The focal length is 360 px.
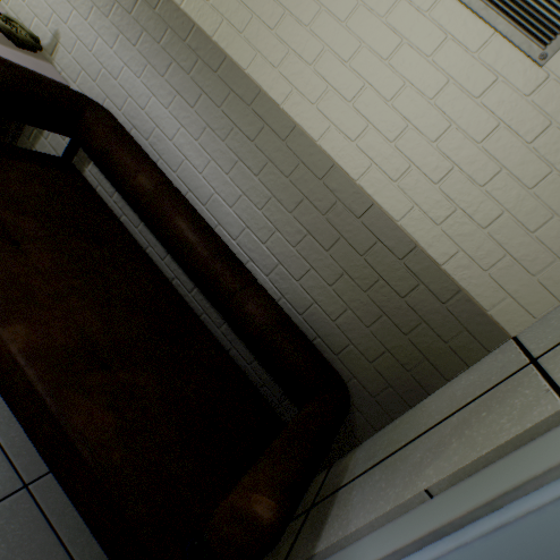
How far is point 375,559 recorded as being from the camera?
80 centimetres

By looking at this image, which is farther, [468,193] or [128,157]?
[128,157]

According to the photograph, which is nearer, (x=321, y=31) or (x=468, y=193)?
(x=468, y=193)

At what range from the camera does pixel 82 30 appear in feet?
6.91

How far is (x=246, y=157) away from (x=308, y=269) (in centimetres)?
62

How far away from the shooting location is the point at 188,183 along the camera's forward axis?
191 centimetres

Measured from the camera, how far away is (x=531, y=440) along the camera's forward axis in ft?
2.70

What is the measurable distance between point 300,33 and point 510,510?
1811mm

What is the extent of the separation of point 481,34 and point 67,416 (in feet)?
6.33

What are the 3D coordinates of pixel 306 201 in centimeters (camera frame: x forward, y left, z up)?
(167, -12, 36)

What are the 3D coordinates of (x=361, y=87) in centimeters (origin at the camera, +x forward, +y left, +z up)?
(154, -34, 79)

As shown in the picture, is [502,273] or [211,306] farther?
[211,306]

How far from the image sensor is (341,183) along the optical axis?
1.60 m

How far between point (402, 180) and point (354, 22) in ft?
2.22

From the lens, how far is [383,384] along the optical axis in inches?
62.8

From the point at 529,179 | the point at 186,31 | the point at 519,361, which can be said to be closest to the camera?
the point at 519,361

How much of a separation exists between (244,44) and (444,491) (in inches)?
74.8

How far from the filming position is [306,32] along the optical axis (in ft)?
5.27

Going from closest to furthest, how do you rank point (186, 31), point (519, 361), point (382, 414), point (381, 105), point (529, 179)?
point (519, 361)
point (529, 179)
point (381, 105)
point (382, 414)
point (186, 31)

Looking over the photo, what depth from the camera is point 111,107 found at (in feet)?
6.80

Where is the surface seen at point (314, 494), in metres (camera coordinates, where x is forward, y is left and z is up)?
(1.53, -0.15, -0.94)

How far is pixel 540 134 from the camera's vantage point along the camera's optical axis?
51.4 inches

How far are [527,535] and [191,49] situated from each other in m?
2.19
